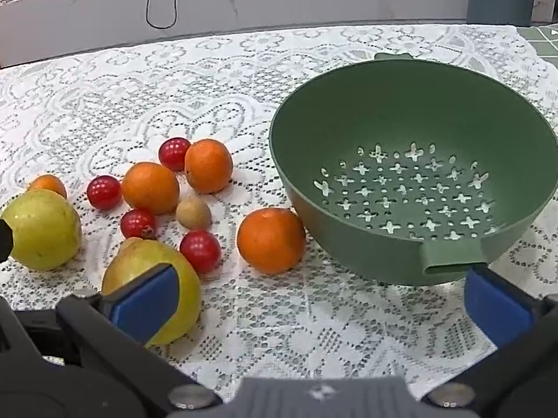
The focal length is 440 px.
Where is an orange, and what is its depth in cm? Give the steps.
Position in the image: (272, 236)
Endpoints: (236, 241), (305, 241)
Size in the image = 305 - 236 = 69 px
True size: about 4.5 cm
Distance from the camera = focal length * true size / size in the image = 440 * 4.5 / 69 = 28.7 cm
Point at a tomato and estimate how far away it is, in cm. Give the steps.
Position in the image: (200, 247)
Endpoints: (188, 233), (215, 266)
Size in the image = sqrt((215 - 188)^2 + (266 - 233)^2) = 43 px
True size: about 3.0 cm
Distance from the camera = focal length * true size / size in the image = 440 * 3.0 / 43 = 30.7 cm
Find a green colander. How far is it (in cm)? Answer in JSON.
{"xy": [417, 169], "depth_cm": 37.3}
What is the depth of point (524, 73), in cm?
50.1
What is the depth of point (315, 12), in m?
1.614
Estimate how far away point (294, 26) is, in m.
1.643
